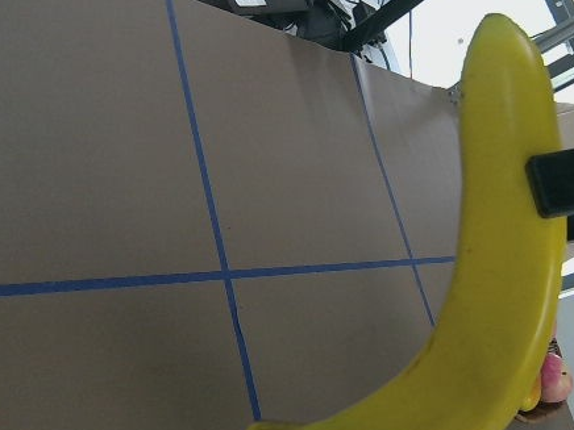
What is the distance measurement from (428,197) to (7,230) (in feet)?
2.509

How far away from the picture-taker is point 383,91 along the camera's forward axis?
45.39 inches

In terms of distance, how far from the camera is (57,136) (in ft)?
2.031

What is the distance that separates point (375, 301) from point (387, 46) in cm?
75.7

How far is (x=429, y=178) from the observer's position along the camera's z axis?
1.156 m

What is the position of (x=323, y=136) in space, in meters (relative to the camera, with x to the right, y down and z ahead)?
(0.057, -0.124, 0.950)

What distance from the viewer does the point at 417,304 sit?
96.4 cm

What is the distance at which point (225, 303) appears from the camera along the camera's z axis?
0.692 meters

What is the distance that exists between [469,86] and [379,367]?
626mm

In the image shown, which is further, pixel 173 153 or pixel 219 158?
pixel 219 158

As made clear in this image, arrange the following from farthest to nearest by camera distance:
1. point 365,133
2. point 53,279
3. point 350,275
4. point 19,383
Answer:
point 365,133 → point 350,275 → point 53,279 → point 19,383

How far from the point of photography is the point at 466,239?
10.56 inches

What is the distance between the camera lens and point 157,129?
2.340ft

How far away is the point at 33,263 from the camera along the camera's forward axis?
556mm

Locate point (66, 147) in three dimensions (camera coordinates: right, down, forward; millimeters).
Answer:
(-219, -67, 621)

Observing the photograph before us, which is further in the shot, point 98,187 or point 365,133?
point 365,133

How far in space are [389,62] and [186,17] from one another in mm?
694

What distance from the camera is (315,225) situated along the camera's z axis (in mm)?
855

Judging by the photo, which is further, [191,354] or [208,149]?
[208,149]

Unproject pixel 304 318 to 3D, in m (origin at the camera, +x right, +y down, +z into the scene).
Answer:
(0.023, 0.129, 0.772)

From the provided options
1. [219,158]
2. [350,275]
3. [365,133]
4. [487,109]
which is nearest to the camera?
[487,109]

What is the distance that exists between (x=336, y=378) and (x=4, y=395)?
0.396 m

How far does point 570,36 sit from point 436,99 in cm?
29.9
